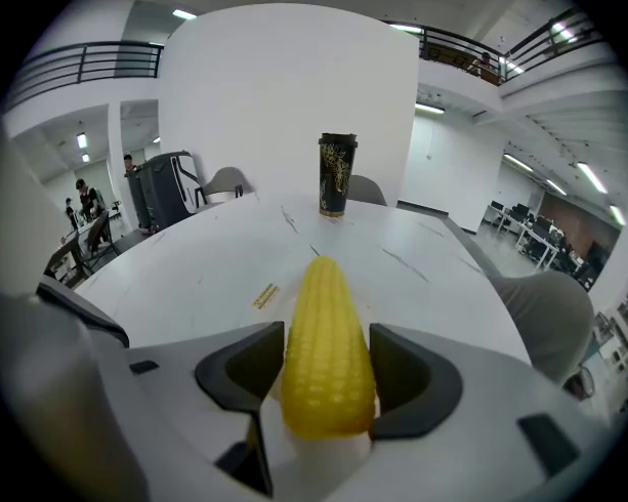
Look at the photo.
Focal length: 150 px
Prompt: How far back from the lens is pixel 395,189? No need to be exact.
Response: 110 cm

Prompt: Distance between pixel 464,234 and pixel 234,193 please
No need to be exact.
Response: 410 cm

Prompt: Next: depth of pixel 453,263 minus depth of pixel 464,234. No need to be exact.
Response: -217 cm

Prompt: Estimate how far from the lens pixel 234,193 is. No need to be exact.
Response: 160 cm

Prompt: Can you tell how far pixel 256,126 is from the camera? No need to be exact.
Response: 123 cm

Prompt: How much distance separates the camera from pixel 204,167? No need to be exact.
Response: 176 cm

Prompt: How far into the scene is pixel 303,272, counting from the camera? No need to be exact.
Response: 20 cm

